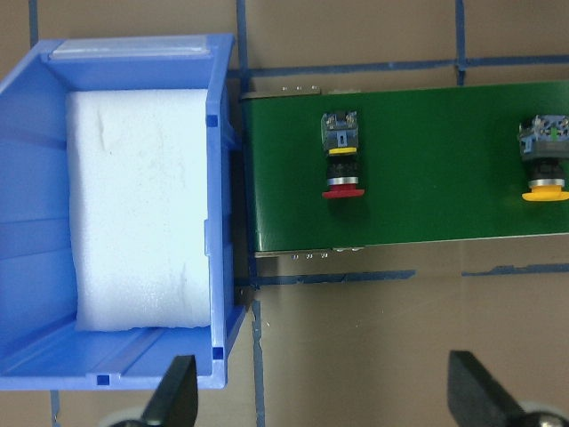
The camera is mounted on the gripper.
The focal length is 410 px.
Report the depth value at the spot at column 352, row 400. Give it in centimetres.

46.8 centimetres

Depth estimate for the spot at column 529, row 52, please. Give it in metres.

0.447 metres

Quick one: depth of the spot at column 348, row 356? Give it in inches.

18.3 inches

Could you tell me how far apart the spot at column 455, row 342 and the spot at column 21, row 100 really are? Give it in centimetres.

51.2 centimetres

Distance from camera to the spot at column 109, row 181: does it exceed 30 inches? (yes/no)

no

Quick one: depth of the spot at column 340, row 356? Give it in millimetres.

466 millimetres

